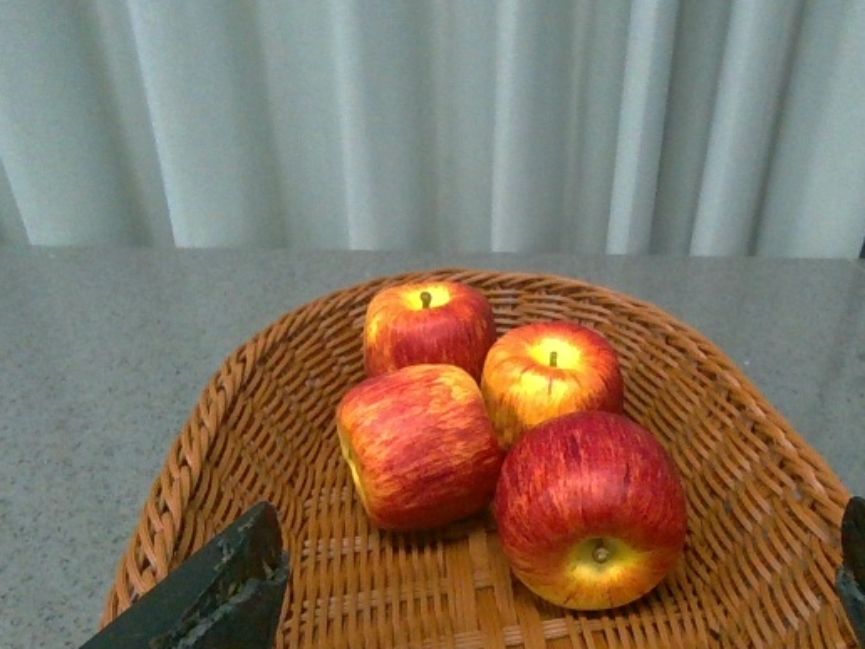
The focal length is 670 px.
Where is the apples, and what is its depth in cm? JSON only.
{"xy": [423, 443], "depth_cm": 25.7}
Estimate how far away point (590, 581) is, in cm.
23.6
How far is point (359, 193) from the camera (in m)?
0.609
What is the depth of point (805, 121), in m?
0.589
